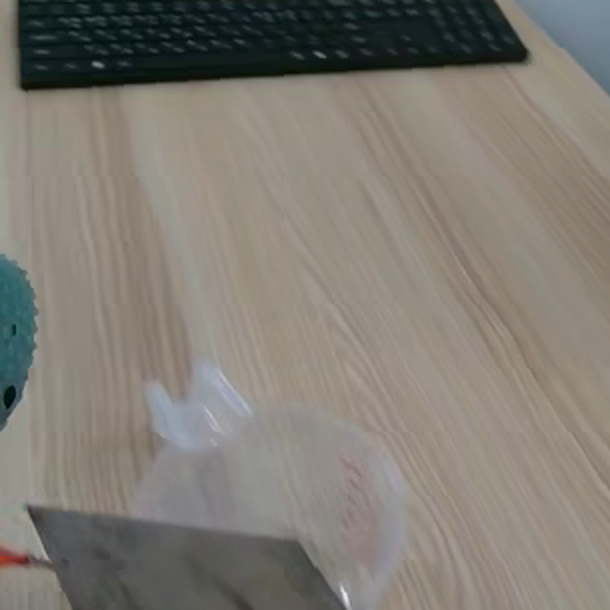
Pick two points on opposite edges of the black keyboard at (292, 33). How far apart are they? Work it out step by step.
Actual span ≈ 40.8 cm
Opposite edges: (18, 42), (510, 27)
Apparent span = √((510 - 18)² + (42 - 27)²) = 492 px
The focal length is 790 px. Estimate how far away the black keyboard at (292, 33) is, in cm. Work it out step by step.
Distance = focal length × actual span / apparent span = 790 × 40.8 / 492 = 65.5 cm
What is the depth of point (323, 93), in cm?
61.7
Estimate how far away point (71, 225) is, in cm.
47.3
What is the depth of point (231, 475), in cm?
31.7
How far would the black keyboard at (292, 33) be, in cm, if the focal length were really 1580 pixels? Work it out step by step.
Distance = focal length × actual span / apparent span = 1580 × 40.8 / 492 = 131.0 cm
